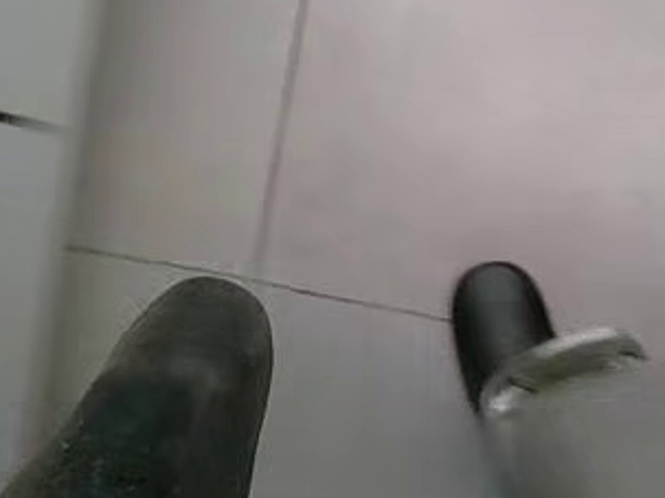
The photo places the surface at (312, 80) at a depth of 63cm.
From the viewpoint of this photo, the surface at (523, 295) is 60cm away.
The surface at (213, 255) sits deeper in the scene than the surface at (203, 297), by 54cm.
The distance from the camera to the surface at (350, 123) is 62cm.
The z-distance from the camera to the surface at (242, 12) is 63cm.
The actual distance between the surface at (194, 191) and the surface at (213, 255) is close to 5cm.
A string stretched from the surface at (350, 123) to the surface at (523, 295) would measure 17cm.
